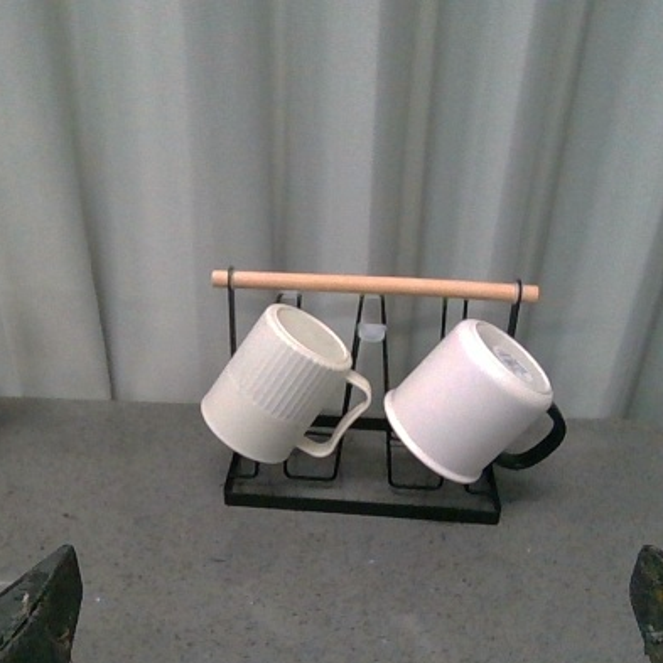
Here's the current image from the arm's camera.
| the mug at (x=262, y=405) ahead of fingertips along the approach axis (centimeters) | 35 |
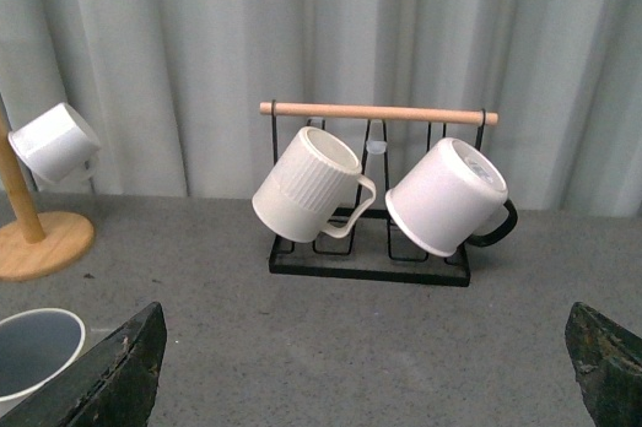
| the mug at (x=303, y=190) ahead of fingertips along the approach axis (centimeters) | 35 |
